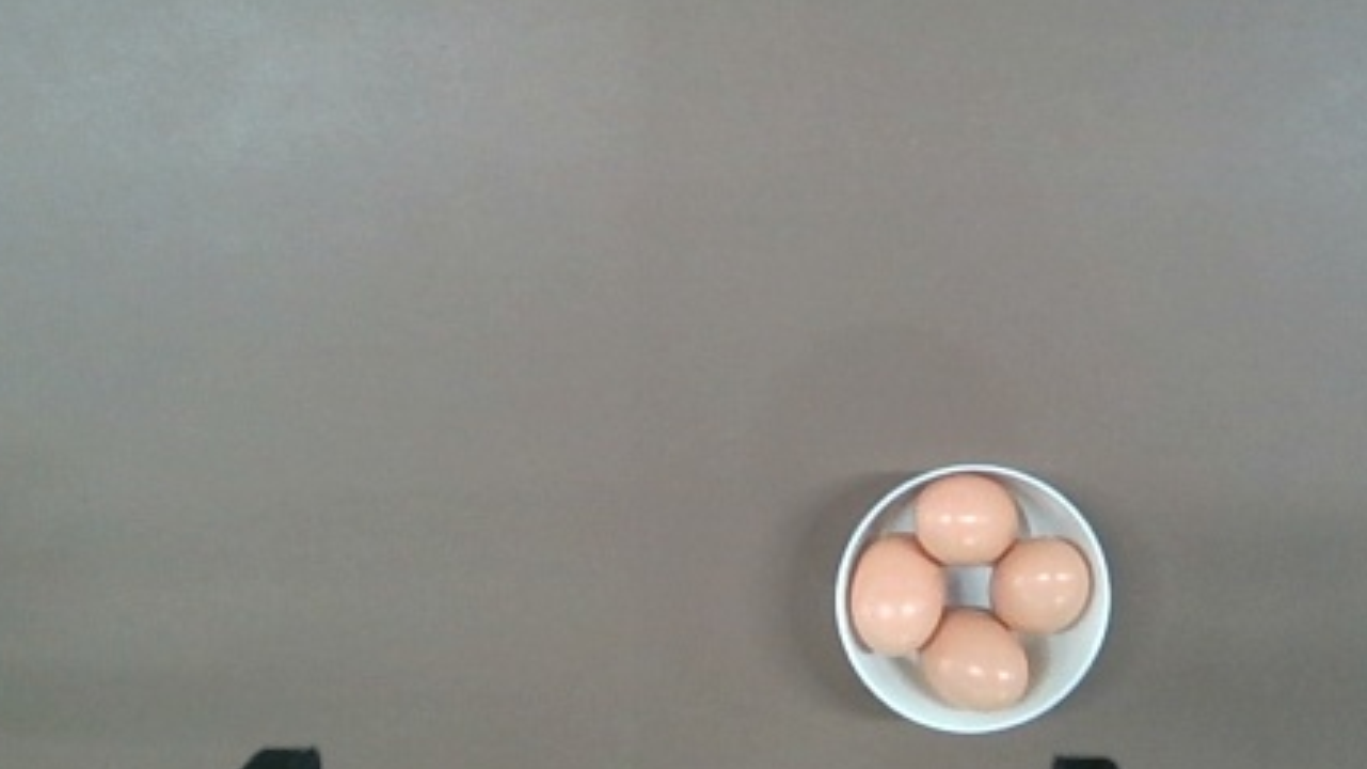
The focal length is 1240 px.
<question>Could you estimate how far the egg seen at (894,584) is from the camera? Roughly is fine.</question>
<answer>Measured from the camera, the egg seen at (894,584) is 54 cm away.</answer>
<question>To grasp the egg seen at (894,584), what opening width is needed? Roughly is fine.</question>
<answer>The real width of the egg seen at (894,584) is roughly 4 cm.</answer>
